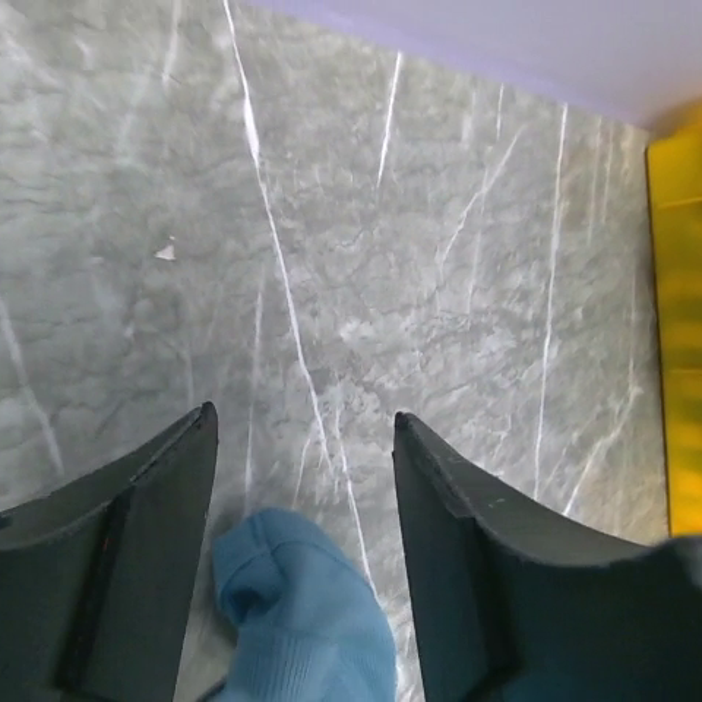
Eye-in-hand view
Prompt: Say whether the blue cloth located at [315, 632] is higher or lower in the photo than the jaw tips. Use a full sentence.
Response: The blue cloth located at [315, 632] is lower in the photo.

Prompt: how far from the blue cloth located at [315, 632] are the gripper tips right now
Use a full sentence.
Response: The separation between the fingertips and the blue cloth measures 3.1 in.

